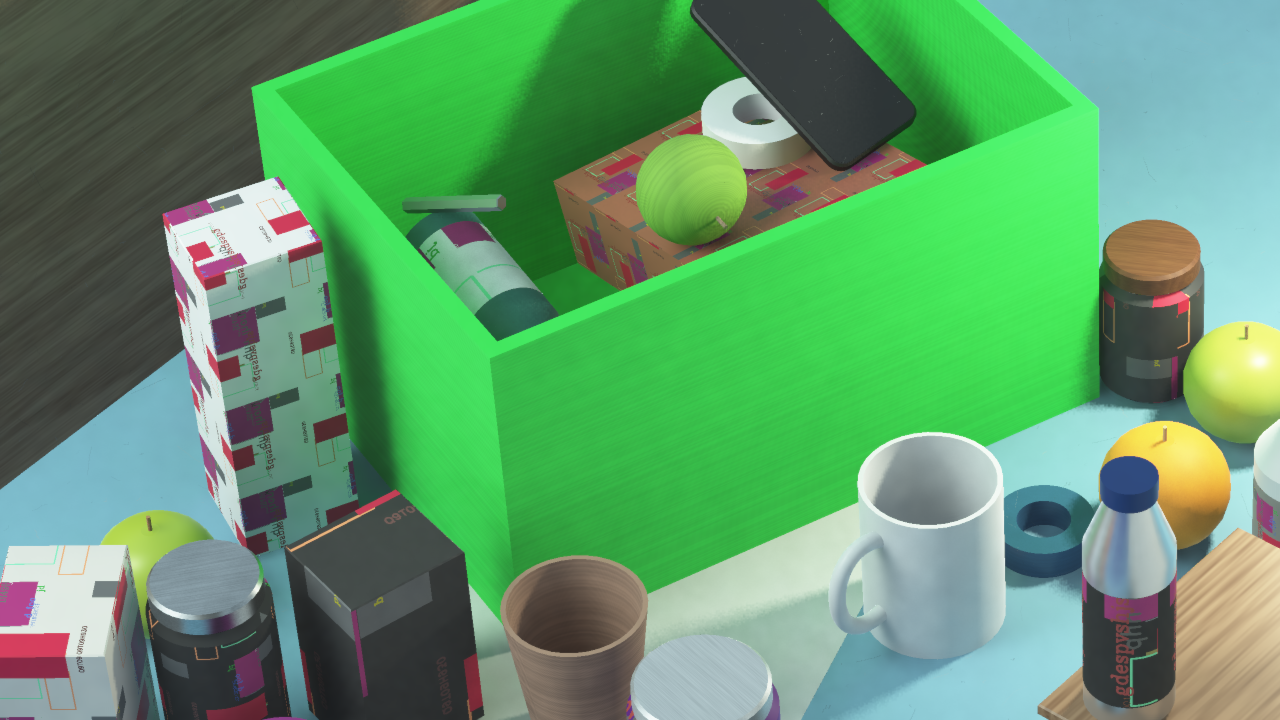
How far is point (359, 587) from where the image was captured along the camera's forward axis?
257.6 centimetres

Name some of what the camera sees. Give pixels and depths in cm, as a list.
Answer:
- box [262, 364]: 270.7 cm

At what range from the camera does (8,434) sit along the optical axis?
3.142 meters

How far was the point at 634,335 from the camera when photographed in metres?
2.622

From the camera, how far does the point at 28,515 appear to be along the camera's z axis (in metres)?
2.834

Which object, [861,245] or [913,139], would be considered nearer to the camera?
[861,245]

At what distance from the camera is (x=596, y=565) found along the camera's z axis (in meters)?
2.625

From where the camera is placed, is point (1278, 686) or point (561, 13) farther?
point (561, 13)

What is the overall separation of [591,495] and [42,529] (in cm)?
36.4

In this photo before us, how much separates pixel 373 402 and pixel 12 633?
1.124 ft

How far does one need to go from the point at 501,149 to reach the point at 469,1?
1.612 ft

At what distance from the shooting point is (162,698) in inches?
102.56

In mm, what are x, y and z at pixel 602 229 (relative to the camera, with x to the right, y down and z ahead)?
(-23, -79, 2842)

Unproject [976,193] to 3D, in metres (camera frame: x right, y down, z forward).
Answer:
(0.193, -0.096, 2.699)

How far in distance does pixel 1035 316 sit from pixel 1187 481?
0.495 ft

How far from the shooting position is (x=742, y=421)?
270.5cm

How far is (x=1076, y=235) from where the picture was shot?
108.73 inches

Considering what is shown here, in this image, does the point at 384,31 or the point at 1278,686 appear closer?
the point at 1278,686
